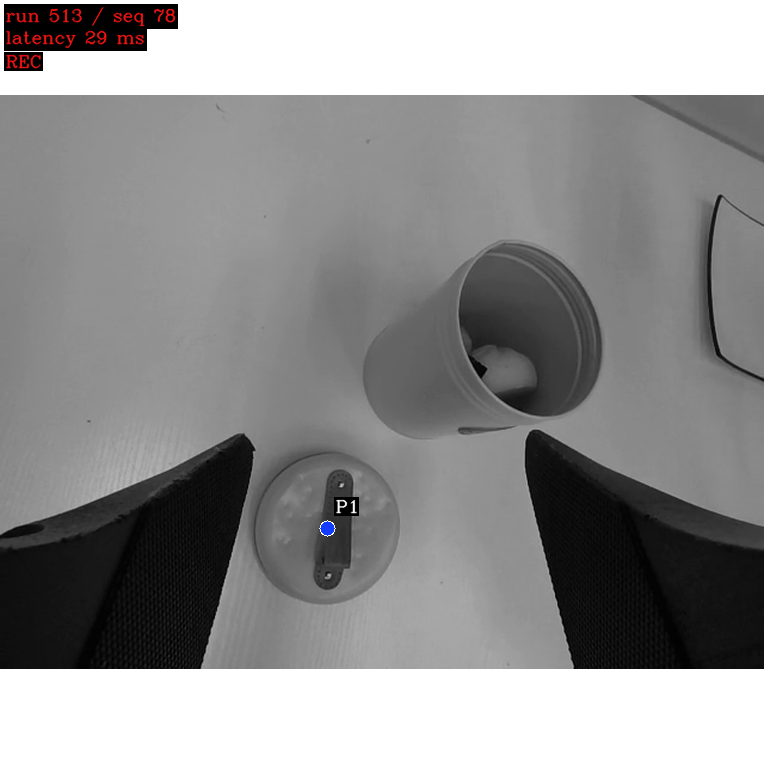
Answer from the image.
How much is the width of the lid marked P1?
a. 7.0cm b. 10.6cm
b.
